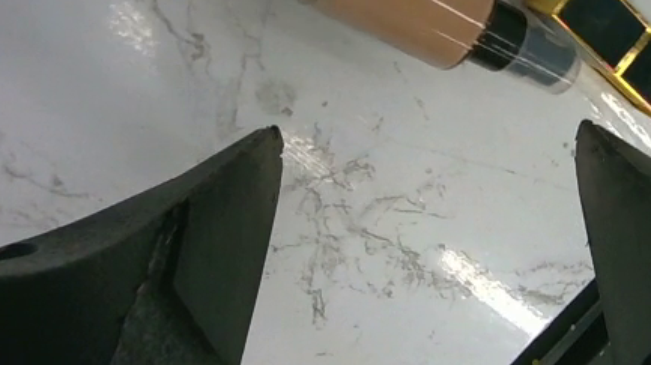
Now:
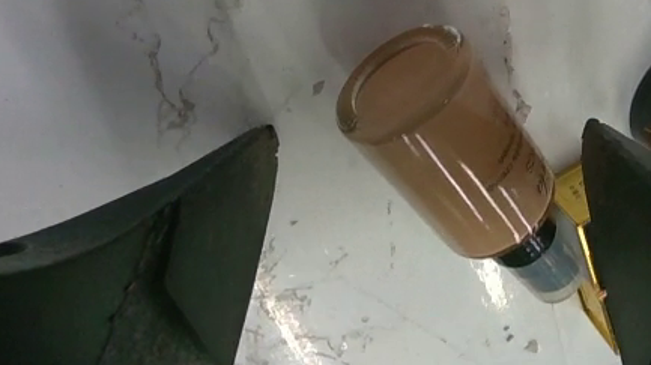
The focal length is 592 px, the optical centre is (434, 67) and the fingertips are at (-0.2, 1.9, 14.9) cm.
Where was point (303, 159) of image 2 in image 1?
[305, 50]
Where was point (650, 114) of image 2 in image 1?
out of view
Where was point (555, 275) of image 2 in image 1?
[546, 65]
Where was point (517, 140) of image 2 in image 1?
out of view
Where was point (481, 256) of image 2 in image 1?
[458, 62]
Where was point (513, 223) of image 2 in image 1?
[461, 20]
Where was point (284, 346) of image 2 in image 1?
[372, 211]
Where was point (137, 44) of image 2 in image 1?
[141, 4]
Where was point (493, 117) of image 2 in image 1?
out of view
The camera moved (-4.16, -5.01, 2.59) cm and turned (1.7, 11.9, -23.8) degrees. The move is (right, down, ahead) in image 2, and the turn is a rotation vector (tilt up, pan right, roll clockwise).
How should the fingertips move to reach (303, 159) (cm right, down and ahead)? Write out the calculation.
Same point in image 1: (305, 50)
Lens distortion: small
Without the rotation = (305, 50) rotated by (-1.7, -11.9, 23.8) degrees = (188, -14)
Parallax in y = -14 - 159 = -173 px
Pixels from centre = -14 - 67 = -81 px
Depth = (focal length × move down - pixels from centre × move ahead) / parallax = (592 × (-5.01) - (-81) × 2.59) / (-173) = (-2965.92 - (-209.79)) / (-173) = -2756.13 / (-173) = 15.9 cm
Right of the camera = (x - centre x) × depth / focal length = (303 - 434) × 15.9 / 592 = -3.5 cm
Down from the camera = (y - centre y) × depth / focal length = (159 - 67) × 15.9 / 592 = 2.5 cm
Offset = (right, down, depth) - fingertips = (-3.5, 2.5, 15.9) - (-0.2, 1.9, 14.9) = (-3.3, 0.6, 1.0) cm
Would the fingertips close on that exact spot? maybe
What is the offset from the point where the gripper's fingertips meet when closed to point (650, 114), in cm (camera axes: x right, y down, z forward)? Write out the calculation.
Same point in image 1: out of view, so can't triangulate
Depth by eye ≈ 18.8 cm
Right of the camera = (x - centre x) × depth / focal length = (650 - 434) × 18.8 / 592 = 6.9 cm
Down from the camera = (y - centre y) × depth / focal length = (114 - 67) × 18.8 / 592 = 1.5 cm
Offset = (right, down, depth) - fingertips = (6.9, 1.5, 18.8) - (-0.2, 1.9, 14.9) = (7.1, -0.4, 3.9) cm
Would the fingertips close on that exact spot? no
